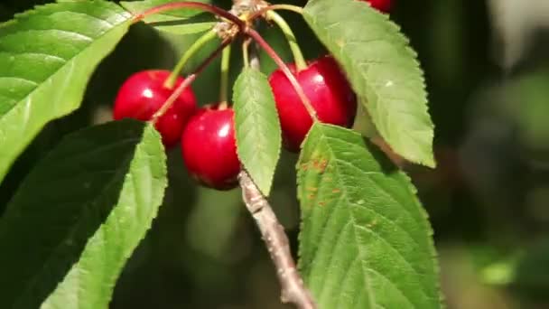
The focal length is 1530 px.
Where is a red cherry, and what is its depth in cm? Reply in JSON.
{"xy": [319, 96], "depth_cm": 38.3}
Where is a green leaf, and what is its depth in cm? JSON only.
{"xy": [256, 127], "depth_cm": 37.1}
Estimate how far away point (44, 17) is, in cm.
37.4
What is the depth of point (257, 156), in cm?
36.9
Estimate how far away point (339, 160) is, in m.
0.373
